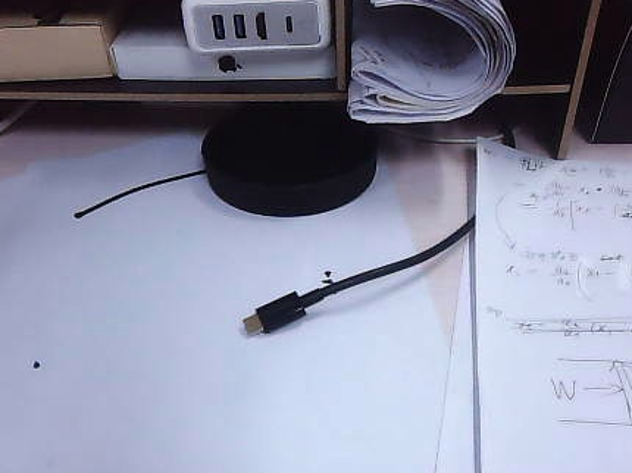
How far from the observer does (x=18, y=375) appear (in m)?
0.27

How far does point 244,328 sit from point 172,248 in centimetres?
7.0

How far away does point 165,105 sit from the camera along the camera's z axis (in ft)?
1.52

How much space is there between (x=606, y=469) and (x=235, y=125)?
10.76 inches

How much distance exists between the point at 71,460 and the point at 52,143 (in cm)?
24.7

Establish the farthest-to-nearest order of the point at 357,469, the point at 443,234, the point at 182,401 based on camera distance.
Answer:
the point at 443,234 > the point at 182,401 > the point at 357,469

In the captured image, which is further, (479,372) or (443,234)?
(443,234)

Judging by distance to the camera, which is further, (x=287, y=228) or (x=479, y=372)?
(x=287, y=228)

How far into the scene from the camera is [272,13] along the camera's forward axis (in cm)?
35.4

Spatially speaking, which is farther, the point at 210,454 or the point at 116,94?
the point at 116,94

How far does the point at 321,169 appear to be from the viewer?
359 millimetres

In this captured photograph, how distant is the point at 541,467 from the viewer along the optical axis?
0.743 ft

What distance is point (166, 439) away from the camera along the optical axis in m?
0.24

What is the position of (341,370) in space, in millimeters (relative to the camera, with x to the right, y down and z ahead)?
(10, 54, 267)

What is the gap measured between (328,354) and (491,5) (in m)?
0.17

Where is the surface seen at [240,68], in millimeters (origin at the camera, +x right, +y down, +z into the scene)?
(-42, -94, 383)

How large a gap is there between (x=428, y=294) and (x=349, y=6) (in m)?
0.16

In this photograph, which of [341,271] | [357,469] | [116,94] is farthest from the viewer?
[116,94]

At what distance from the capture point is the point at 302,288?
0.31 m

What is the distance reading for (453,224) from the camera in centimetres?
34.4

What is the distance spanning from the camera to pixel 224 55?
0.38 meters

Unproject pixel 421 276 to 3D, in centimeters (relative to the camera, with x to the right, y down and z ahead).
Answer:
(4.9, 1.9, 31.2)

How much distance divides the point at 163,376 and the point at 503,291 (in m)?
0.15
